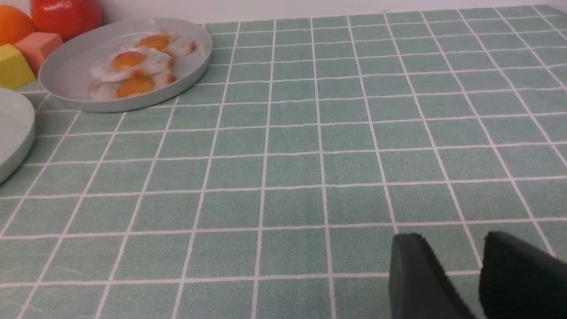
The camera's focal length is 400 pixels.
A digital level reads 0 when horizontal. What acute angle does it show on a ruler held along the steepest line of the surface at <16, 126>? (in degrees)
9°
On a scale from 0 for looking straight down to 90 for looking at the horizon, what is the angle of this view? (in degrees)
48°
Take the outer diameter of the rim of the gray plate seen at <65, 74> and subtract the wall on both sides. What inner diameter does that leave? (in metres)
0.175 m
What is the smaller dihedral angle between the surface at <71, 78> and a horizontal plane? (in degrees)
7°
